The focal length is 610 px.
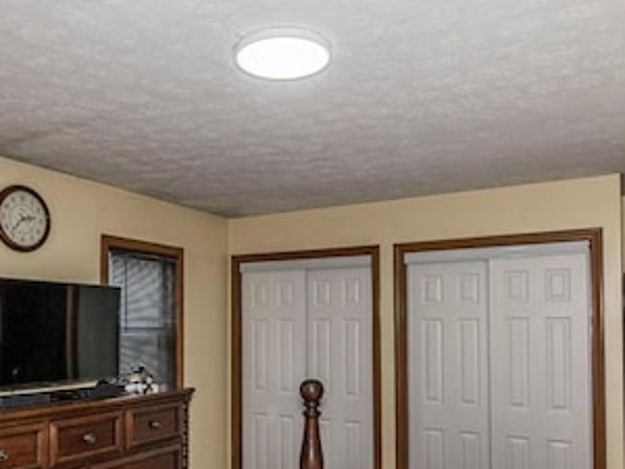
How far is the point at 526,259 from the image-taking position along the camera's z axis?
412 cm

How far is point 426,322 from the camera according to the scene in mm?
4368

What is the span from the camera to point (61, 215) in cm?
359

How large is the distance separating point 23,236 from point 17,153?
46 cm

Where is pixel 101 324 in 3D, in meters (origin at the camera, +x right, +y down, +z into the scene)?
(-1.24, 0.53, 3.41)

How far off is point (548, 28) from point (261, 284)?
3.34m

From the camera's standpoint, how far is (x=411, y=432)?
14.0 feet

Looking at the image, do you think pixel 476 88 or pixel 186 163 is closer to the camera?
pixel 476 88

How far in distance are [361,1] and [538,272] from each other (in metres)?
2.78

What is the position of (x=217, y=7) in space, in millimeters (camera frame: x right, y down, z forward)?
(-276, -629, 1804)

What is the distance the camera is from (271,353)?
485cm

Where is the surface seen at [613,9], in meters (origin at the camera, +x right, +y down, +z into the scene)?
(0.85, -0.63, 1.93)

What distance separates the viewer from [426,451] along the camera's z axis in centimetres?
421

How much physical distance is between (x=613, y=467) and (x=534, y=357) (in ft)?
2.62

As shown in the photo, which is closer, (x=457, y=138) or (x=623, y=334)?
(x=457, y=138)

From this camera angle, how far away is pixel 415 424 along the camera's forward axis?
427cm

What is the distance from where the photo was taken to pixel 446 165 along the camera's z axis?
362 cm

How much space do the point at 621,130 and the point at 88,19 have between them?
2.42 m

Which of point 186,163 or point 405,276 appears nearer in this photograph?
point 186,163

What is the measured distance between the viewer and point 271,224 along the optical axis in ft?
16.3

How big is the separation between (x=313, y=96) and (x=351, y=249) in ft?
7.33

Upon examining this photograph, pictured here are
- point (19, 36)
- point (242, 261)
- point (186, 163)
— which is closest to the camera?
point (19, 36)

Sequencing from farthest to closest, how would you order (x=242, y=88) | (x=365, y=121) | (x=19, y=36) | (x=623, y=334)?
(x=623, y=334), (x=365, y=121), (x=242, y=88), (x=19, y=36)
